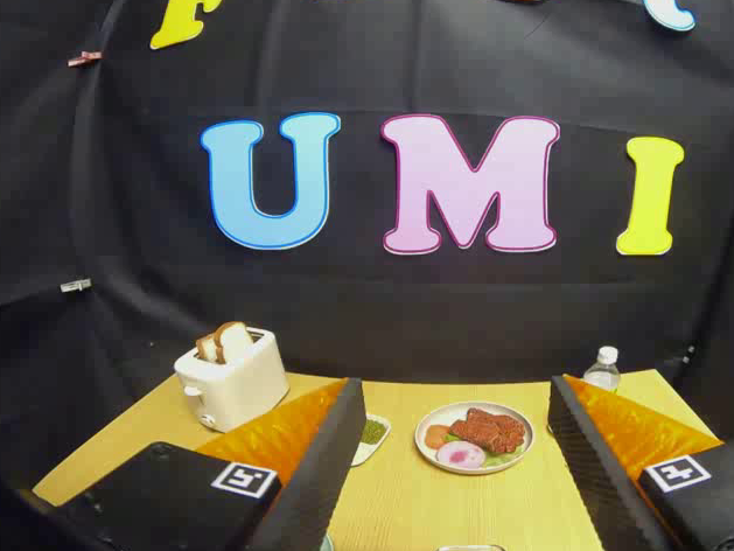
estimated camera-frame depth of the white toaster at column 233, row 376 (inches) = 25.4
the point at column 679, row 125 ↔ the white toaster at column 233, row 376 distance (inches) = 44.1
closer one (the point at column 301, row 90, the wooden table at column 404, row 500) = wooden table at column 404, row 500
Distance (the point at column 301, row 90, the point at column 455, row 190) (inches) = 16.7
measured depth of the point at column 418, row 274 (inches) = 32.3
